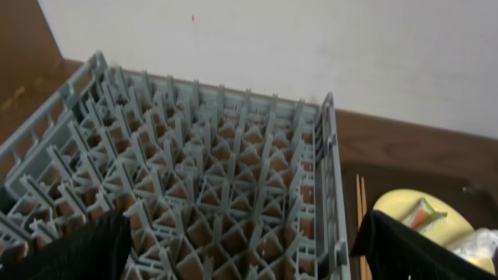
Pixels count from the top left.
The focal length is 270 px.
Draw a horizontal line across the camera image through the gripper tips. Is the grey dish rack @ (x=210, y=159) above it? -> Yes.
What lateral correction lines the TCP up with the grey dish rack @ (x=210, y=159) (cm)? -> Should be 5.8 cm left.
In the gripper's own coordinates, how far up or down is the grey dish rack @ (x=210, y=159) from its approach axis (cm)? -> Move 20.1 cm down.
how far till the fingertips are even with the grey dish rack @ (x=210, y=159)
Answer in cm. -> Roughly 36.2 cm ahead of the tips.
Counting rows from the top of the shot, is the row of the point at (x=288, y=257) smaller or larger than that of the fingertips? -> The row number is larger for the point at (x=288, y=257).
